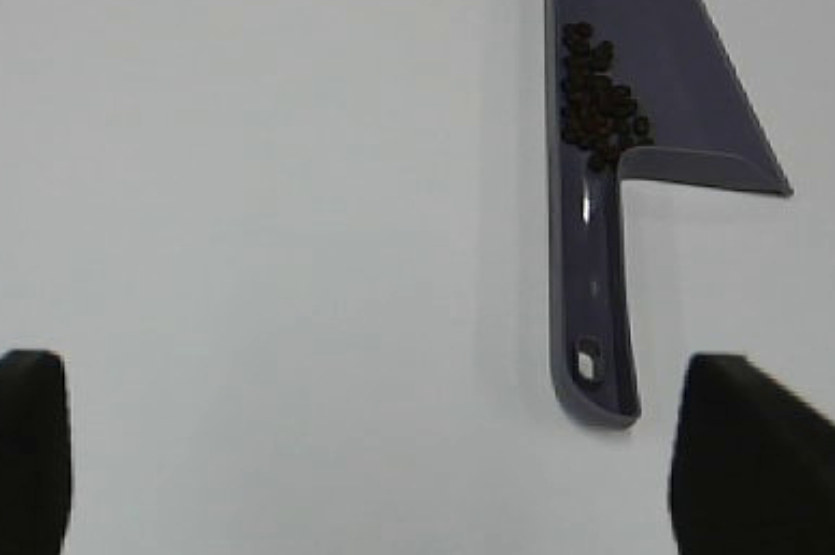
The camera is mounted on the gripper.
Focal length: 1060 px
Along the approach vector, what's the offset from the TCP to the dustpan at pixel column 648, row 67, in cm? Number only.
41.0

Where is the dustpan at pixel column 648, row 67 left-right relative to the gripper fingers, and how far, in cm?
right 14.2

